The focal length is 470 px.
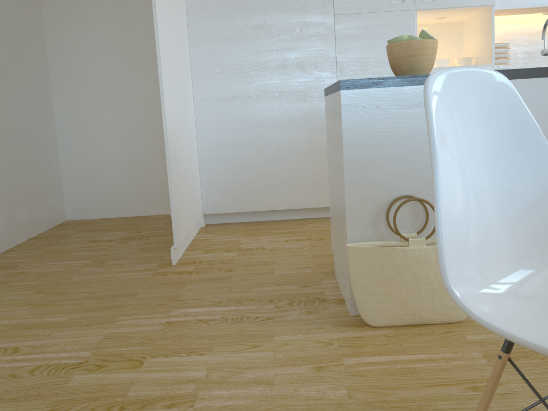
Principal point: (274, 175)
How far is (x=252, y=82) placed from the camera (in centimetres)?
359

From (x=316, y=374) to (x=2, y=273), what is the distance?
219cm

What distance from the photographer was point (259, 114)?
3.62 m

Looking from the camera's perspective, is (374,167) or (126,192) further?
(126,192)

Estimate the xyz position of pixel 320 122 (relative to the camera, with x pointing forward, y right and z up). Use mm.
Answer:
(3630, 355, 409)

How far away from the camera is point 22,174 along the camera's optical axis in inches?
144

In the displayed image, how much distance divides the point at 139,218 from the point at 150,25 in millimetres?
1700

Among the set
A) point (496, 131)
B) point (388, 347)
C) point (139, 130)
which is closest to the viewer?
point (496, 131)

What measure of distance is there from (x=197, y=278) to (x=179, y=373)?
37.9 inches

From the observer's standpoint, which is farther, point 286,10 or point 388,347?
point 286,10

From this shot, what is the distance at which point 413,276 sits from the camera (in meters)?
1.76

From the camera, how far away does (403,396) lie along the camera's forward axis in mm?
1369

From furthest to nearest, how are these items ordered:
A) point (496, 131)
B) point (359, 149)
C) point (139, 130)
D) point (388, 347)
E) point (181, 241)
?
1. point (139, 130)
2. point (181, 241)
3. point (359, 149)
4. point (388, 347)
5. point (496, 131)

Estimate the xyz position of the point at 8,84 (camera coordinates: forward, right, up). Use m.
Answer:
(3.54, -1.98, 0.68)

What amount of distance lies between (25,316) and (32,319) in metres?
0.07

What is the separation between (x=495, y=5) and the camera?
371 centimetres

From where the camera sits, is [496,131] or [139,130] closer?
[496,131]

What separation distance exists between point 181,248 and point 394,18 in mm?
2269

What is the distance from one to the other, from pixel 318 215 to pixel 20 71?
260cm

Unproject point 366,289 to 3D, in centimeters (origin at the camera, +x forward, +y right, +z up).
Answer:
(179, 35, -43)

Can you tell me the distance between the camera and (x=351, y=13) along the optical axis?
3529 mm

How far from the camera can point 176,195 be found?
9.25ft

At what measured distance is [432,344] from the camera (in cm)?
166
